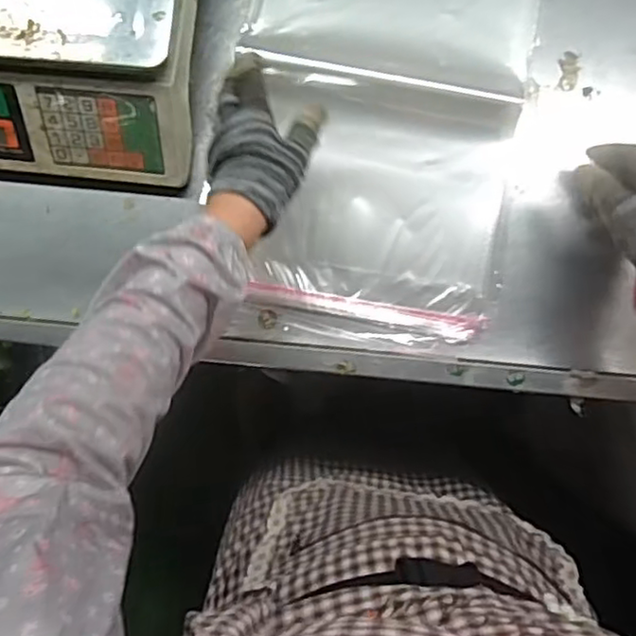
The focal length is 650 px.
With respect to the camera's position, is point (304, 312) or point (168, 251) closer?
point (168, 251)

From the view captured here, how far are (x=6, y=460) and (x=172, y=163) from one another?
29.3 cm

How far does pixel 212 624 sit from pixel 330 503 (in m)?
0.27

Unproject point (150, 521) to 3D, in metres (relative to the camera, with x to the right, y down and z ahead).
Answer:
(-0.315, 0.373, 1.223)

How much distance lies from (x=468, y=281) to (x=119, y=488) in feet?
1.08

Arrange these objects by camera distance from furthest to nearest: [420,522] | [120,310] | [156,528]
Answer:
1. [156,528]
2. [420,522]
3. [120,310]

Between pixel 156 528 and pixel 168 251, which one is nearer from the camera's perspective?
pixel 168 251

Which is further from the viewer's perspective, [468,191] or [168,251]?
[468,191]

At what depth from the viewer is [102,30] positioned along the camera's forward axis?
1.543 ft

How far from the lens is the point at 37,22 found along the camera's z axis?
0.47m

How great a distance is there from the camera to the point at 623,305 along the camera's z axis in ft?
1.88

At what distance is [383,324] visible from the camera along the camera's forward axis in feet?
1.86

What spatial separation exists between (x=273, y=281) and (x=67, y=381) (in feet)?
0.79

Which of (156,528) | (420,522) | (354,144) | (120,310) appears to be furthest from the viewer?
(156,528)

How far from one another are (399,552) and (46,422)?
0.27m

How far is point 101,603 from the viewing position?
30.1 centimetres

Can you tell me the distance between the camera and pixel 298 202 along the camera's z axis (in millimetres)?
570

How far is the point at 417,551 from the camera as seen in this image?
482 millimetres

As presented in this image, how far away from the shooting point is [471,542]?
19.83 inches

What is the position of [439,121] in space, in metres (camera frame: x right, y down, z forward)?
(0.106, -0.176, 0.570)

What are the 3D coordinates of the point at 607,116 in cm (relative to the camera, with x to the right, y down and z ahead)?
(24.8, -17.5, 56.3)

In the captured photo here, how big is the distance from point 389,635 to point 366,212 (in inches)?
14.41

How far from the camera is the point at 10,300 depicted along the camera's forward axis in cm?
58.6
